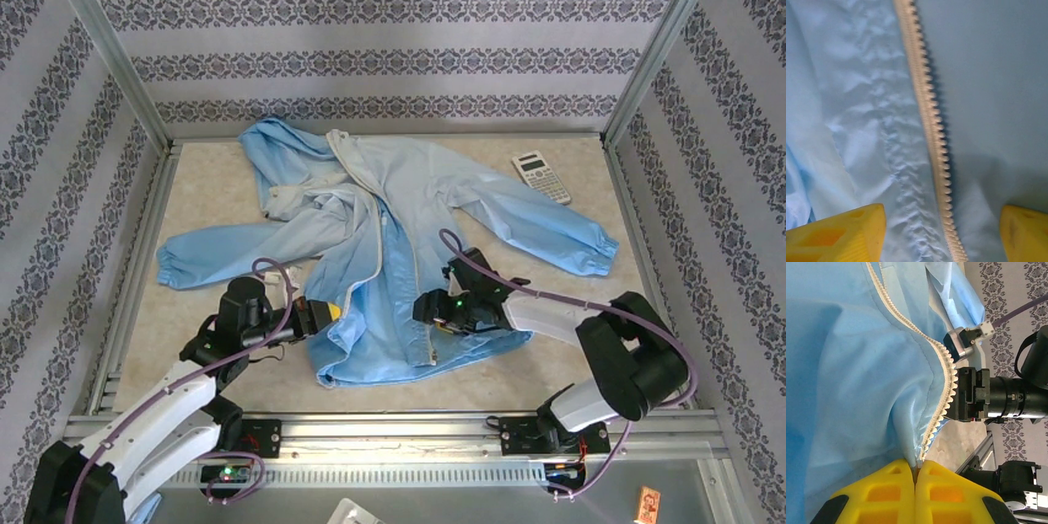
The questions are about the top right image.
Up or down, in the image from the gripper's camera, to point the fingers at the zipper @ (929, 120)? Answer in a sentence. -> I'd say up.
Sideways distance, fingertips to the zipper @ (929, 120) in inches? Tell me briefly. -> About 0.3 inches left, I think.
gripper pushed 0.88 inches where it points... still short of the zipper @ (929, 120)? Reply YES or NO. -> NO
